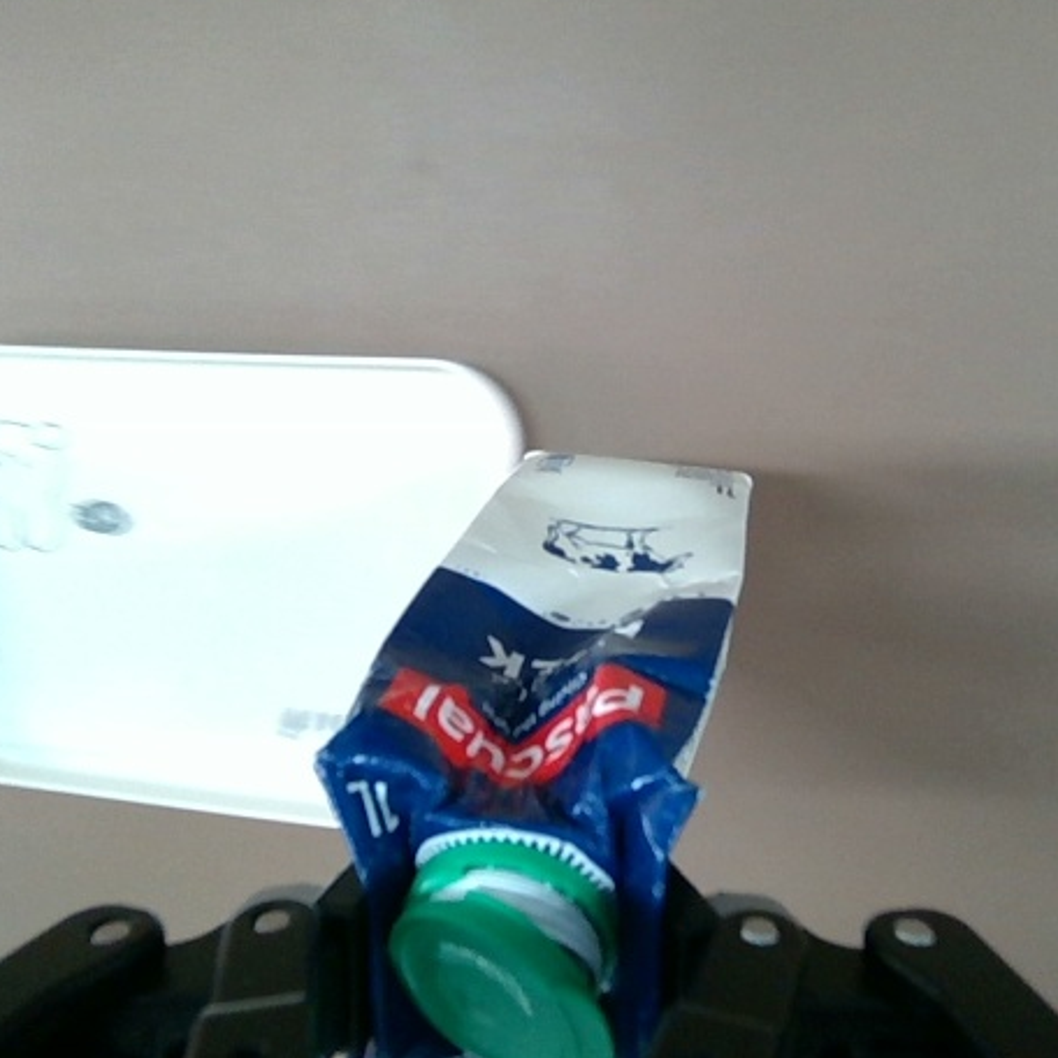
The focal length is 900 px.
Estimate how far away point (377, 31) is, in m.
0.347
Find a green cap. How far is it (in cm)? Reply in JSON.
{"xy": [511, 952], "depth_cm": 11.3}
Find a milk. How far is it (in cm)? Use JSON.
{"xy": [555, 660], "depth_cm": 15.5}
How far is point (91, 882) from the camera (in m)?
0.479
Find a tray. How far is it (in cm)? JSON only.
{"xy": [184, 590], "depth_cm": 42.3}
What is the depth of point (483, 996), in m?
0.117
